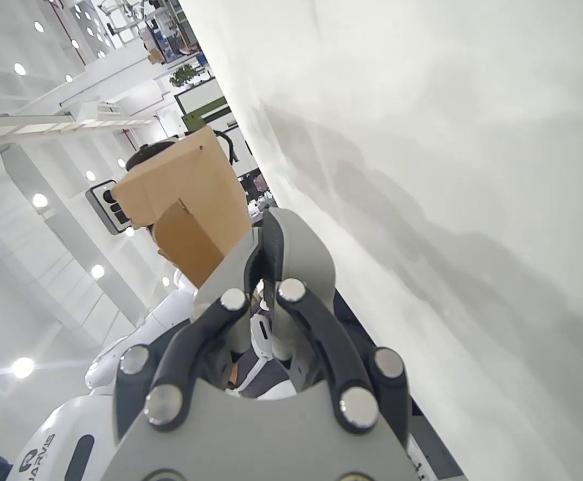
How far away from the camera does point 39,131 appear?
158.22 inches

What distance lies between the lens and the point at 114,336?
4674 millimetres

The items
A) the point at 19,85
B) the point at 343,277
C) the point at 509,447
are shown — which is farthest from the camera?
the point at 19,85

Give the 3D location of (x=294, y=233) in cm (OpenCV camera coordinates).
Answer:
(0.0, -0.3, 9.8)

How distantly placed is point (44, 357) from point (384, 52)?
18.221 feet

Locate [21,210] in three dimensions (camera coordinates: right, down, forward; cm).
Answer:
(-459.7, -49.8, 380.0)

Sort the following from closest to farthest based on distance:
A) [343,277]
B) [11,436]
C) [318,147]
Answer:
[318,147] → [343,277] → [11,436]

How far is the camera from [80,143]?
16.597 feet

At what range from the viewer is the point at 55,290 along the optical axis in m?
3.96

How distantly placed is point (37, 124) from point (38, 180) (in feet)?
3.27

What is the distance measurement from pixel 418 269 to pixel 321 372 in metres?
0.05

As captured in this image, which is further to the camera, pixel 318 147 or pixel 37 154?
pixel 37 154

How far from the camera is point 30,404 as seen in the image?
3.15 m

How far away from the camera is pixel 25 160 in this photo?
12.521ft

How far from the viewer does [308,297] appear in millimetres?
81

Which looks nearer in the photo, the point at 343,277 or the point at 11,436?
the point at 343,277

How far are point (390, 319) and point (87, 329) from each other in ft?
18.44

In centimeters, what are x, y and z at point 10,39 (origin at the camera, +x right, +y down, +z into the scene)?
(-455.3, -326.8, 324.1)

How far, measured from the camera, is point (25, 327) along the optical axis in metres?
3.57

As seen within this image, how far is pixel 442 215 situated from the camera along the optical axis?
0.209 feet

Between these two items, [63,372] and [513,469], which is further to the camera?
[63,372]

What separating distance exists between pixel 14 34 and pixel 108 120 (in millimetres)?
1988
